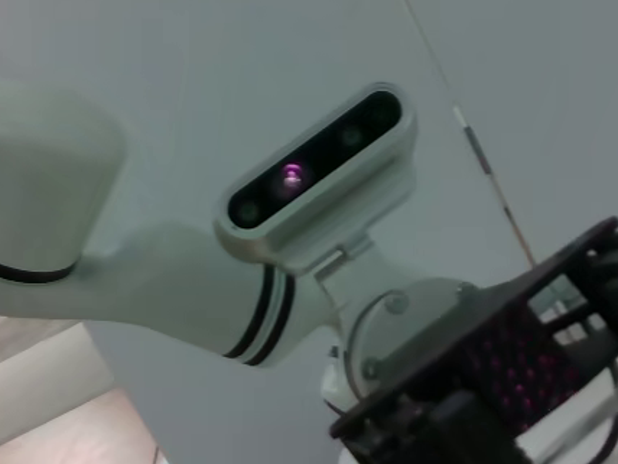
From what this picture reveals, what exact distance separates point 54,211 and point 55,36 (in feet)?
1.26

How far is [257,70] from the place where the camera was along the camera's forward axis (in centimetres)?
68.4

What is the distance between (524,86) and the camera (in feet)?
2.29

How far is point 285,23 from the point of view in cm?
67.5

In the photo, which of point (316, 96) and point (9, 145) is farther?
point (316, 96)

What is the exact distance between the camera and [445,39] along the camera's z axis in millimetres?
685

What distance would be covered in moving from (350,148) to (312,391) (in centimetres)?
48.0

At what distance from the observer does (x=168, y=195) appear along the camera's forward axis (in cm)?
71.8

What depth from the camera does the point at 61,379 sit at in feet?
8.22

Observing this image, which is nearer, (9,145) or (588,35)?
(9,145)

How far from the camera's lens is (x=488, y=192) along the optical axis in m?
0.72

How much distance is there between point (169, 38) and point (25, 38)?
0.11m

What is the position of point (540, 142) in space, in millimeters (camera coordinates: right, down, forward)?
(184, -72, 712)

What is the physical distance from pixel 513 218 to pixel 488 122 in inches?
3.34

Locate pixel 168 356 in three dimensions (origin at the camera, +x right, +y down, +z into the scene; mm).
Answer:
(-118, 104, 725)

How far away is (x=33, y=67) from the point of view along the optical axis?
677mm

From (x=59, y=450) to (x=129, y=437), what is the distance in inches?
9.78

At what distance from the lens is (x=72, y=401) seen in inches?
94.37

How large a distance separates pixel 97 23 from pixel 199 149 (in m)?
0.12

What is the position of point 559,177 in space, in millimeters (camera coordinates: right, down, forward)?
(202, -44, 722)
